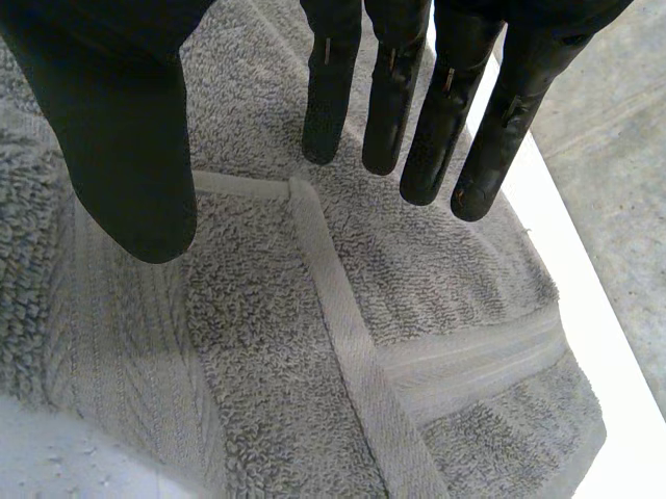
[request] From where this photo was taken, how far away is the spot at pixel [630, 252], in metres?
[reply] 0.486m
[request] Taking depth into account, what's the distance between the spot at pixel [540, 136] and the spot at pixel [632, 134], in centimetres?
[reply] 10.8cm
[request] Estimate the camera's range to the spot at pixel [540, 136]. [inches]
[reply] 22.6in
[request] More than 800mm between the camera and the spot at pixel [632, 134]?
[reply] no
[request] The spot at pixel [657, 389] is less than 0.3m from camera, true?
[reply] no
